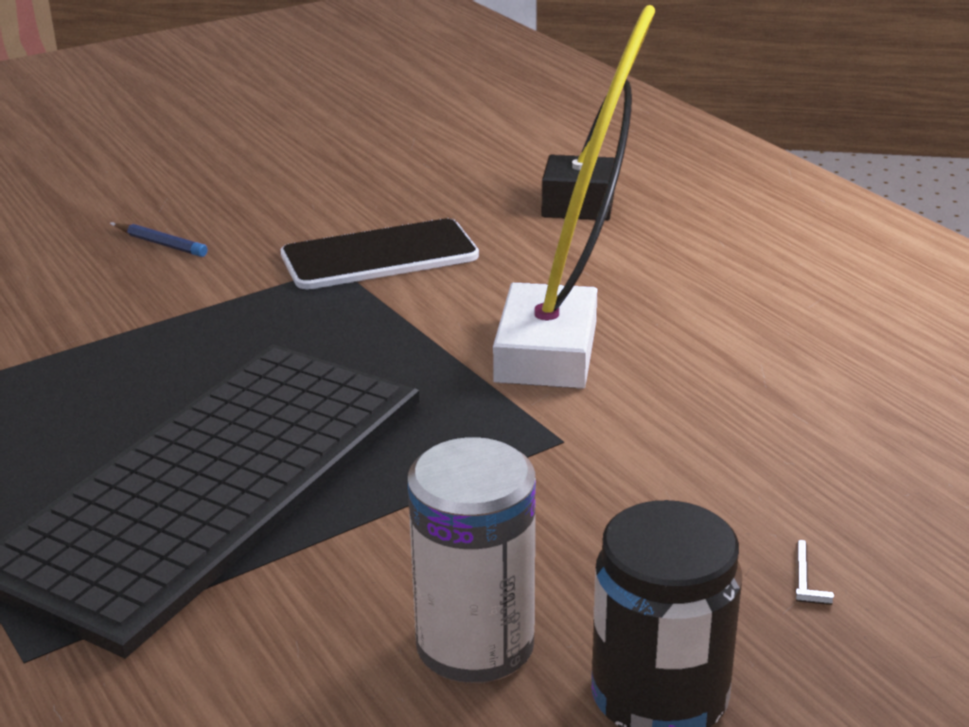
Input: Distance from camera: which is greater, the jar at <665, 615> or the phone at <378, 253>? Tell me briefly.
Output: I'd go with the phone.
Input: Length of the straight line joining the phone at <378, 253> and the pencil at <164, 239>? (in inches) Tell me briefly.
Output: Just about 7.5 in.
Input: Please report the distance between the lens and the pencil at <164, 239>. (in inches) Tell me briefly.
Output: Somewhere near 48.2 in.
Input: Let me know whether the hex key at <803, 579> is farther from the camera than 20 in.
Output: yes
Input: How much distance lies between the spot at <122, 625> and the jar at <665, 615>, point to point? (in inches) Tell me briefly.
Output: My estimate is 12.2 in.
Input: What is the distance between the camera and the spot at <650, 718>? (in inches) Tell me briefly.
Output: Close to 28.4 in.
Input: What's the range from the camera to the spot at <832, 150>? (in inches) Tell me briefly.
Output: The spot at <832, 150> sits about 145.7 in away.
